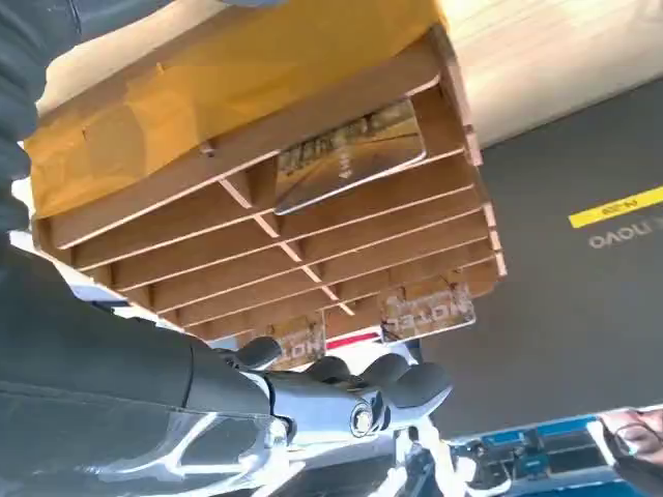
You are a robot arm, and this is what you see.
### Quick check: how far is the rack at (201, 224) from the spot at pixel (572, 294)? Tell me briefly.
roughly 24.9 centimetres

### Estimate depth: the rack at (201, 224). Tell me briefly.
The camera is 20.7 centimetres from the rack at (201, 224).

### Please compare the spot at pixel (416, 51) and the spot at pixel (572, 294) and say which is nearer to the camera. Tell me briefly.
The spot at pixel (416, 51), it seems.

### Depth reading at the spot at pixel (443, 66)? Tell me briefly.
Somewhere near 15.0 centimetres.

